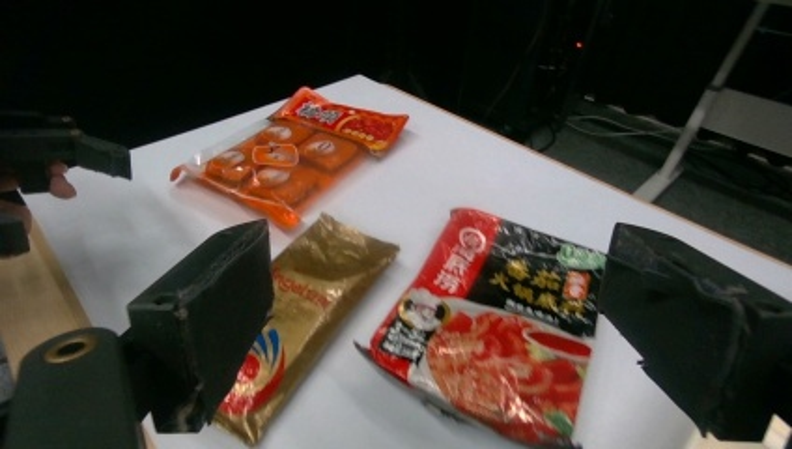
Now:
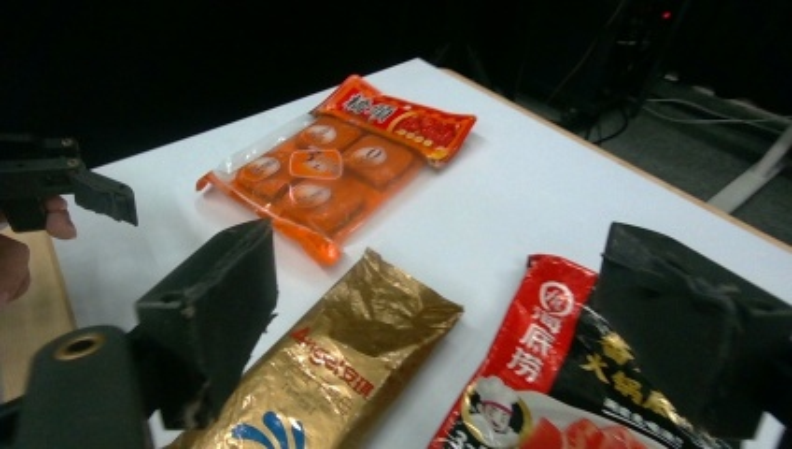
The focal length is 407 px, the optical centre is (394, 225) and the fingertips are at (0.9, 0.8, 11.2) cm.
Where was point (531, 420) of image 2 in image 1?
[450, 313]
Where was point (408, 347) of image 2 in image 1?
[357, 275]
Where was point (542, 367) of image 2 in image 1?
[460, 282]
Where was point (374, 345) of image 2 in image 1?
[330, 274]
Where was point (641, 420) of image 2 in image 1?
[531, 310]
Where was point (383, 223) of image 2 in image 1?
[334, 197]
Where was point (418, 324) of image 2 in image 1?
[365, 262]
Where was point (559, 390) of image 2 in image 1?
[472, 295]
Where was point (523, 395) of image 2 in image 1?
[445, 299]
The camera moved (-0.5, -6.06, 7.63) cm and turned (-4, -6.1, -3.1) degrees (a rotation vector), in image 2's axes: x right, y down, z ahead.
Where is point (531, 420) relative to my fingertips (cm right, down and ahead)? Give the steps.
In image 1: (450, 313)
Lens distortion: small
Without the rotation = (450, 313) rotated by (4, 6.1, 3.1) degrees = (490, 289)
Shift in y = 289 - 420 = -131 px
Pixels from centre = 289 - 225 = 64 px
Depth = (focal length * move down - pixels from centre * move ahead) / shift = (407 * (-6.06) - 64 * 7.63) / (-131) = (-2466.42 - 488.32) / (-131) = -2954.74 / (-131) = 22.6 cm
Right of the camera = (x - centre x) * depth / focal length = (531 - 394) * 22.6 / 407 = 7.6 cm
Down from the camera = (y - centre y) * depth / focal length = (420 - 225) * 22.6 / 407 = 10.8 cm
From the fingertips = (right, down, depth) - fingertips = (7.6, 10.8, 22.6) - (0.9, 0.8, 11.2) = (6.7, 10.0, 11.4) cm
Between the fingers? no
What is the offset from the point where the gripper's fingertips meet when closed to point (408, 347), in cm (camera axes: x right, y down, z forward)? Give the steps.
In image 1: (357, 275)
Lens distortion: small
Without the rotation = (357, 275) rotated by (4, 6.1, 3.1) degrees = (399, 245)
Shift in y = 245 - 347 = -102 px
Pixels from centre = 245 - 225 = 20 px
Depth = (focal length * move down - pixels from centre * move ahead) / shift = (407 * (-6.06) - 20 * 7.63) / (-102) = (-2466.42 - 152.6) / (-102) = -2619.02 / (-102) = 25.7 cm
Right of the camera = (x - centre x) * depth / focal length = (408 - 394) * 25.7 / 407 = 0.9 cm
Down from the camera = (y - centre y) * depth / focal length = (347 - 225) * 25.7 / 407 = 7.7 cm
From the fingertips = (right, down, depth) - fingertips = (0.9, 7.7, 25.7) - (0.9, 0.8, 11.2) = (0.0, 6.9, 14.5) cm
Between the fingers? no
